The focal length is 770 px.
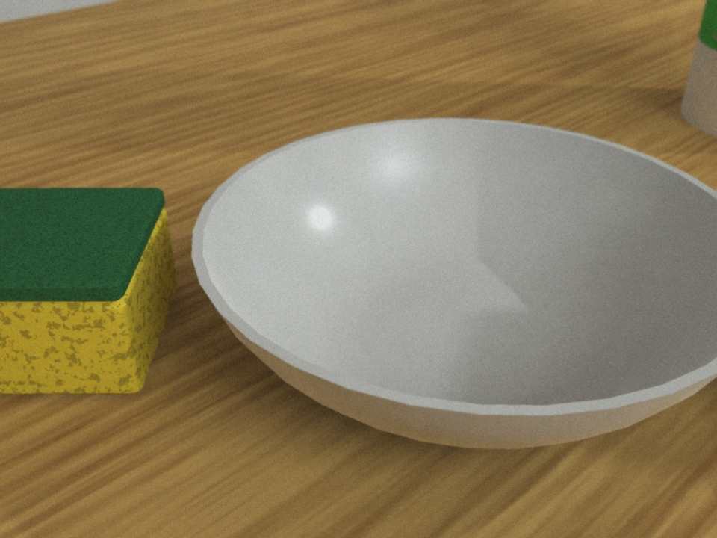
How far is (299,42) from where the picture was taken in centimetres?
52.5

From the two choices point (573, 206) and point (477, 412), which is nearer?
point (477, 412)

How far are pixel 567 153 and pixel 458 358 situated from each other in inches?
3.69

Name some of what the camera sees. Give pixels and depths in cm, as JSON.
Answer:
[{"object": "bowl", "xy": [469, 278], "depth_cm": 27.1}]

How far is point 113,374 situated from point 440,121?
0.149 metres

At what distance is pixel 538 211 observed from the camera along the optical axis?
28.1 centimetres

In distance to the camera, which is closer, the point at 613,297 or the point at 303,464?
the point at 303,464

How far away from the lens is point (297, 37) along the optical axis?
0.534 m

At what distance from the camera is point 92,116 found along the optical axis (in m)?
0.410

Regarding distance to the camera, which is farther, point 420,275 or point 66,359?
point 420,275

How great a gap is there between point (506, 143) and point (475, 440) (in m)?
0.148

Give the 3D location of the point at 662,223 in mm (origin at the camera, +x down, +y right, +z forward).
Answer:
(-15, 99, 251)

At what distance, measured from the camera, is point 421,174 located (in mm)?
289

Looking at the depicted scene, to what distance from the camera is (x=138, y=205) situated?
24.0cm

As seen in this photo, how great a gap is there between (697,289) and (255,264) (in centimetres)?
13.4

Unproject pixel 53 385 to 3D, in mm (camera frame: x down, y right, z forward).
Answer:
(33, -88, 221)

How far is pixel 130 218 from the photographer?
0.765 feet

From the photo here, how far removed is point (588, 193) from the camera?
10.75 inches
